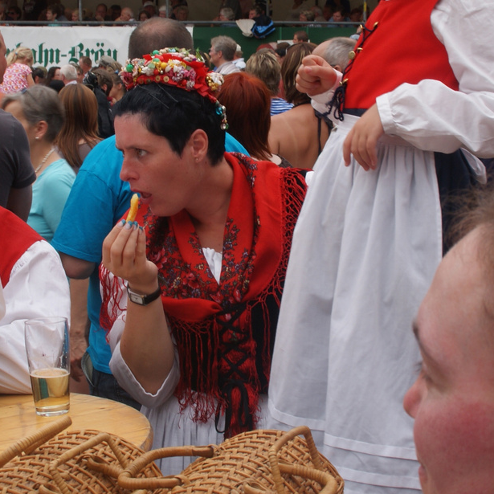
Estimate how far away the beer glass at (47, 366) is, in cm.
217.2
